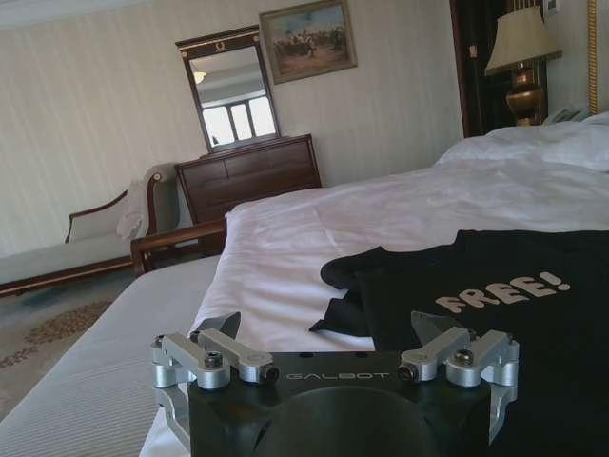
### From the camera, how far is the spot at pixel (324,114) (m)? Reply in plain English.
Roughly 3.55 meters from the viewpoint.

### Can you tell me which is farther away, the spot at pixel (68,144) or the spot at pixel (26,369)? Reply in plain English.
The spot at pixel (68,144) is more distant.

### Roughly how much farther back than the spot at pixel (508,156) is the spot at pixel (50,98) (m)? Reply in plain English.
I'd say 1.86 meters.

### how far the spot at pixel (297,149) from the spot at pixel (26,369)
(in m) Reply in plain English.
2.32 meters

### Could you estimate how far the spot at pixel (297,149) is from the camera (m)? Reply in plain English.
About 3.14 meters.

### Using depth, how far is the spot at pixel (118,287) from the spot at pixel (508,156) (m)? Reply in plain English.
About 2.91 meters.

### Estimate how far the spot at pixel (68,144) lies from the spot at pixel (324,114) in the physical scene. (in m) Reply in plain English.
Close to 2.36 meters.

### distance from camera to the spot at pixel (118,287) (m)? Reply in plain English.
Its depth is about 3.05 meters.

